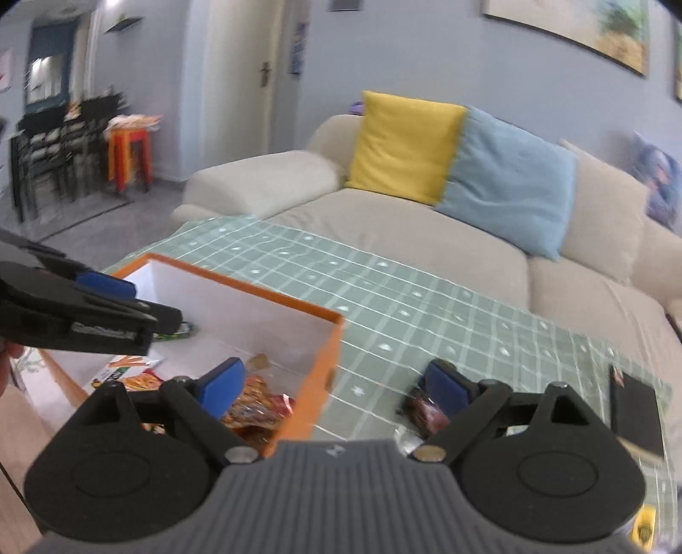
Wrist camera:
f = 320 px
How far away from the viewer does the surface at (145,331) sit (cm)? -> About 12.5 cm.
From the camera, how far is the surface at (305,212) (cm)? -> About 86.5 cm.
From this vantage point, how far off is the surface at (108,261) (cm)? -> About 130.2 cm.
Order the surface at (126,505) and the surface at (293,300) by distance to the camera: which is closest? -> The surface at (126,505).
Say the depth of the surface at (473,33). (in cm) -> About 94.5 cm.
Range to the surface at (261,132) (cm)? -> About 273.5 cm.
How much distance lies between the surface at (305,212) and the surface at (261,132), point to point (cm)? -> About 234.4 cm.
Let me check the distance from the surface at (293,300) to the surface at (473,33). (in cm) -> About 140.0 cm.
